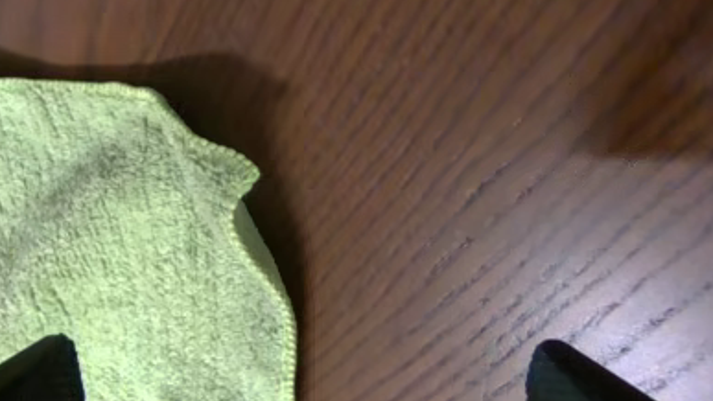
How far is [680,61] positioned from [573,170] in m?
0.027

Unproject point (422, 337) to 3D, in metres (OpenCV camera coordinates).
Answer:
(0.016, 0.035, 0.159)

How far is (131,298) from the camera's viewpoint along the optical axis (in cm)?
20.8

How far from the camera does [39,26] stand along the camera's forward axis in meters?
0.181

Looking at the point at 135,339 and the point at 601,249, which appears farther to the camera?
the point at 135,339

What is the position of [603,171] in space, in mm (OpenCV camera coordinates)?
(48, -6, 121)

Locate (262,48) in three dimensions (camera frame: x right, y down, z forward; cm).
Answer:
(-2.4, -3.8, 14.6)

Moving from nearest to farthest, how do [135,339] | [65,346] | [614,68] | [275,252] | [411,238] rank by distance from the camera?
[65,346] → [614,68] → [411,238] → [275,252] → [135,339]

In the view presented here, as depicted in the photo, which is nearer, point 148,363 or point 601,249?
point 601,249

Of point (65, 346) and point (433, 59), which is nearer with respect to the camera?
point (65, 346)

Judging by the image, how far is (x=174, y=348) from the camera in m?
0.210

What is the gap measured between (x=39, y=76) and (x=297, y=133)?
0.339ft

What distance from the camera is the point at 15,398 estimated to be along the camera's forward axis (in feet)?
0.237

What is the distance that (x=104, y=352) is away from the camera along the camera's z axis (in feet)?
0.758

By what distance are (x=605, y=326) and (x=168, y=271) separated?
0.129m

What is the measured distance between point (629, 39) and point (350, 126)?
2.40 inches

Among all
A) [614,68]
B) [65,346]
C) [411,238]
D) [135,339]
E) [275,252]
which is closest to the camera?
[65,346]

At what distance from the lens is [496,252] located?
0.139 metres

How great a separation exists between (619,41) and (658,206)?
0.107 feet

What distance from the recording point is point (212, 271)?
183mm

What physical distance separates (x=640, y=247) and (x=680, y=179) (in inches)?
0.63

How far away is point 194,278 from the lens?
0.189 metres

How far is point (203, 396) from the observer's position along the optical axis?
0.677 ft
